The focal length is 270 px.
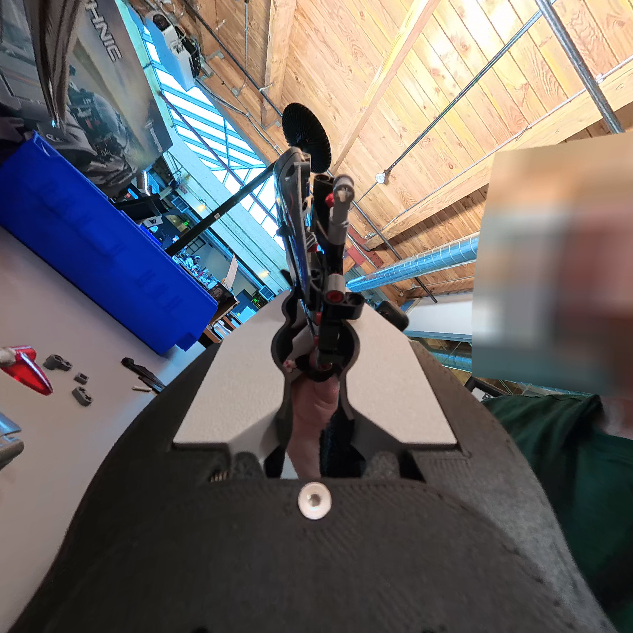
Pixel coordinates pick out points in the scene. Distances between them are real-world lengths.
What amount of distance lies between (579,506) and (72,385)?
1.445 feet

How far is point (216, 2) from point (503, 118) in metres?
3.917

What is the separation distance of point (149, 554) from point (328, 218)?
0.108 m

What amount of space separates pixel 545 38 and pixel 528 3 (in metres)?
0.230

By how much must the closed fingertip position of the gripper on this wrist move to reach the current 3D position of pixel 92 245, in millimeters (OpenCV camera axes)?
(-278, -73, 177)

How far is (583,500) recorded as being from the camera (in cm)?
24.9

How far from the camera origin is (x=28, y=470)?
12.2 centimetres

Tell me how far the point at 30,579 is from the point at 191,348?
0.480 meters

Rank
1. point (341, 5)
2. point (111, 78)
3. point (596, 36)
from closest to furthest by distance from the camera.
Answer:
point (111, 78)
point (596, 36)
point (341, 5)

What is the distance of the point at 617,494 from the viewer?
0.775 feet

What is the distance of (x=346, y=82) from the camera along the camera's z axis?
295.8 cm

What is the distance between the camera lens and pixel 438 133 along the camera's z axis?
263.9 cm

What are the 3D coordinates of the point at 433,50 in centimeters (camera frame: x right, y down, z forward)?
(95.7, -218.4, 218.2)

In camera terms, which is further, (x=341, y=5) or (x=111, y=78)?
(x=341, y=5)

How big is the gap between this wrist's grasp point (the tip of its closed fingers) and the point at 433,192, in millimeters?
3623

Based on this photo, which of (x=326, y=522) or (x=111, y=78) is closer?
(x=326, y=522)

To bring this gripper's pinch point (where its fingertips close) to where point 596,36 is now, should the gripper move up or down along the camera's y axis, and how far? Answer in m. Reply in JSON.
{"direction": "up", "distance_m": 1.651}

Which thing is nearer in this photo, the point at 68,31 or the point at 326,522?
the point at 326,522

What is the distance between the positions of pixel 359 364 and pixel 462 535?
0.046m

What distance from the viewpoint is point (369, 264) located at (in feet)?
15.429

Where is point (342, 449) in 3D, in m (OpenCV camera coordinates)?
(0.025, 0.129, 0.257)

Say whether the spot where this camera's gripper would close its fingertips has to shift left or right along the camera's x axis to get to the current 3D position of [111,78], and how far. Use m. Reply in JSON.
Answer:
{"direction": "left", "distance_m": 0.268}

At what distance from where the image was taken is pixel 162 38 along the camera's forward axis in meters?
3.277

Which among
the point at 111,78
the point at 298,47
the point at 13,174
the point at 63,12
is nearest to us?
the point at 63,12

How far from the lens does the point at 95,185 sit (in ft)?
1.497

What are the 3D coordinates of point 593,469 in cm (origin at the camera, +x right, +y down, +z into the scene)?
(27.0, 14.9, 25.9)

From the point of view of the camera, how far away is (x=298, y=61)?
3.195m
